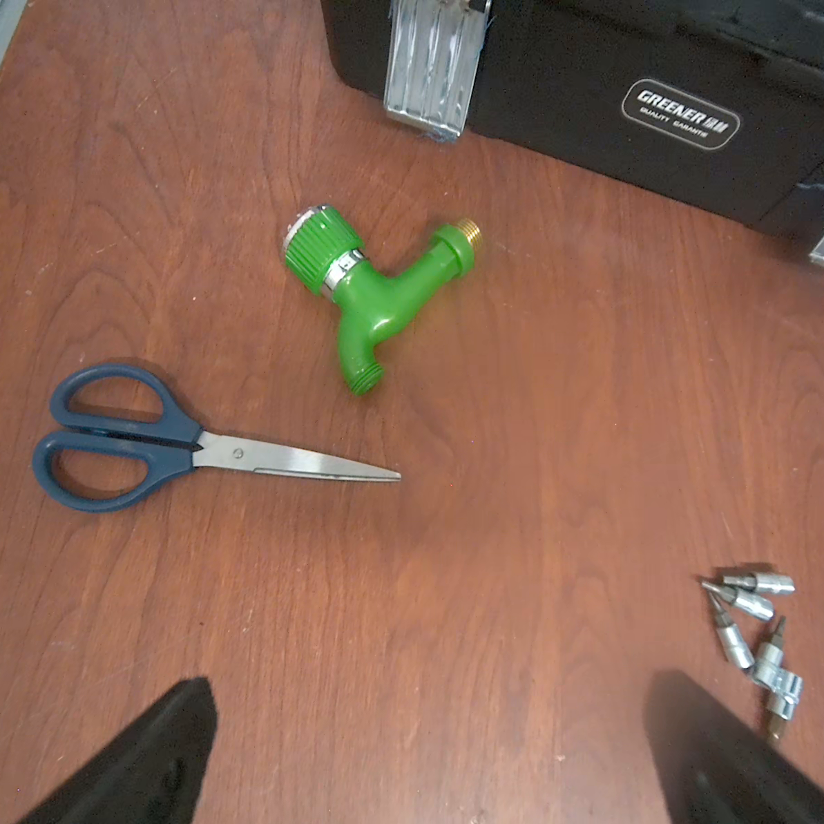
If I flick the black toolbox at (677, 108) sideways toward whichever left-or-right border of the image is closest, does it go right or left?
right
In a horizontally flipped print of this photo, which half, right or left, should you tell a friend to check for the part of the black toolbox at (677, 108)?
left
